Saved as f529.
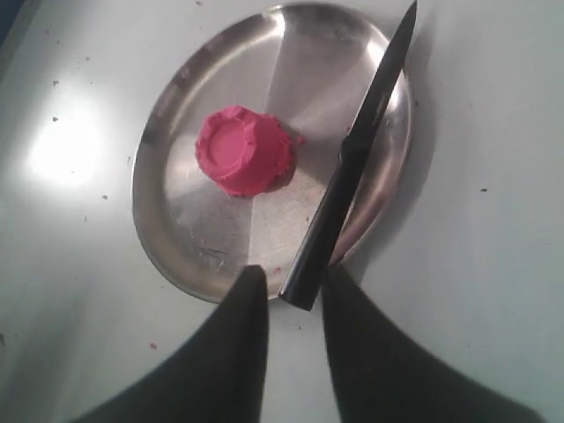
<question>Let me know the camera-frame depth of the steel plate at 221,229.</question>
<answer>approx. 34.8 cm</answer>
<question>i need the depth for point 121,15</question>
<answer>approx. 55.9 cm</answer>
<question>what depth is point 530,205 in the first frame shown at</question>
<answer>approx. 25.2 cm</answer>
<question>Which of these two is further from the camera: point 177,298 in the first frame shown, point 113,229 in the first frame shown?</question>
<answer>point 113,229 in the first frame shown</answer>
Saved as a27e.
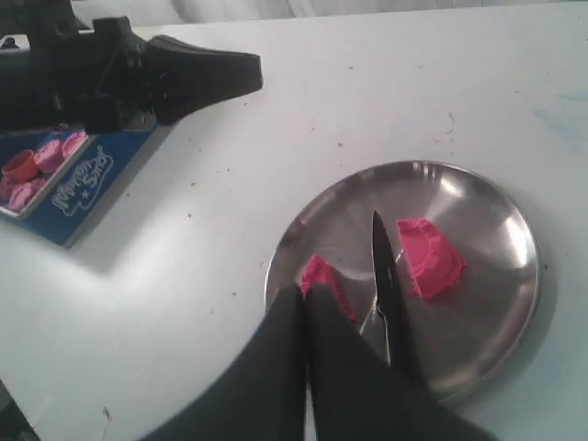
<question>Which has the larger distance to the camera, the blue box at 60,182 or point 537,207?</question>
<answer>the blue box at 60,182</answer>
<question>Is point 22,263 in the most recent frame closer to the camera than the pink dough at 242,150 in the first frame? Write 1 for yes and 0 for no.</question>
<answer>0</answer>
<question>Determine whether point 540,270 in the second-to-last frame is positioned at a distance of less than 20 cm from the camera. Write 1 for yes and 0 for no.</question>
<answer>0</answer>
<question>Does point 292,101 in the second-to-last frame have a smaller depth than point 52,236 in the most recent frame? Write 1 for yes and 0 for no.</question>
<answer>1</answer>
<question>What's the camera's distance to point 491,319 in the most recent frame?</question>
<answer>approx. 37.4 cm</answer>
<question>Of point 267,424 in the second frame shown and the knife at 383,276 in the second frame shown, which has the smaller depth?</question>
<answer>point 267,424 in the second frame shown</answer>
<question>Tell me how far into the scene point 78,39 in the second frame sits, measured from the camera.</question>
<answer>approx. 28.6 cm</answer>
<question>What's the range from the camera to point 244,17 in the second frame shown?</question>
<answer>approx. 106.9 cm</answer>
